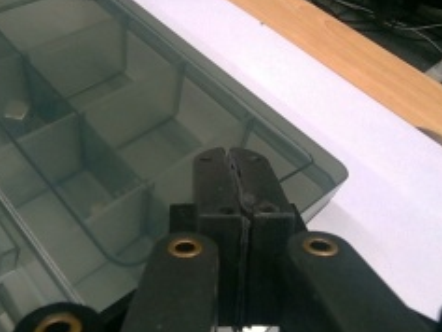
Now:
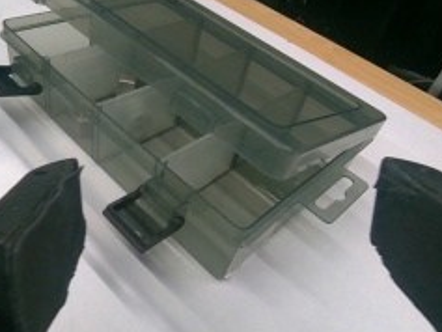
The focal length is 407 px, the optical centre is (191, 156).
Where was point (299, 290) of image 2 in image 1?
out of view
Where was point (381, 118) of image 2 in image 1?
[344, 176]
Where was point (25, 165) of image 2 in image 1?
out of view
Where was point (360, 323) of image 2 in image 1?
out of view
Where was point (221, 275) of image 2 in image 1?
out of view
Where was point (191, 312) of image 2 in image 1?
out of view
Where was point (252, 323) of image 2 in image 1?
out of view
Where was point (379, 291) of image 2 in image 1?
out of view
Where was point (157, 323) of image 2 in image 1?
out of view
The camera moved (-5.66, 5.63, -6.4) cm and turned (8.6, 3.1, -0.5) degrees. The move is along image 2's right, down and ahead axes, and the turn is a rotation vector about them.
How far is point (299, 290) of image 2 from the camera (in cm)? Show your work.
Same point in image 1: out of view, so can't triangulate
Depth by eye ≈ 19.5 cm
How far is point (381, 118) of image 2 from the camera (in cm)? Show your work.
Same point in image 1: (344, 176)
Lens distortion: small
With the camera's turn undone = (344, 176) rotated by (-8.6, -3.1, 0.5) degrees = (321, 238)
Parallax in y = 238 - 118 = 120 px
Pixels from centre = 238 - 156 = 82 px
Depth = (focal length * move down - pixels from centre * move ahead) / parallax = (407 * 5.63 - 82 * (-6.4)) / 120 = (2291.41 - (-524.8)) / 120 = 2816.21 / 120 = 23.5 cm
